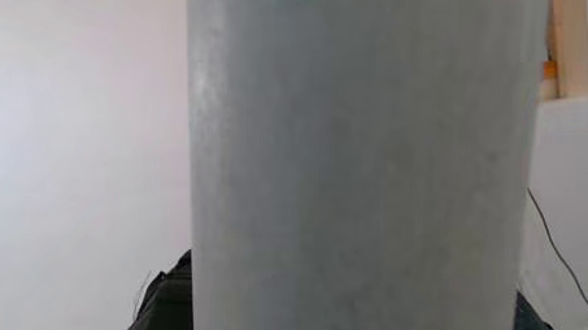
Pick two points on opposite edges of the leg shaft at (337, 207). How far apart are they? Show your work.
Physical span ≈ 3.7 cm
Edges: (192, 207), (523, 207)
Span in the image = 523 - 192 = 331 px
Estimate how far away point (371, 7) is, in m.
0.051
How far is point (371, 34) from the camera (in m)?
0.051
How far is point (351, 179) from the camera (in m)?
0.052
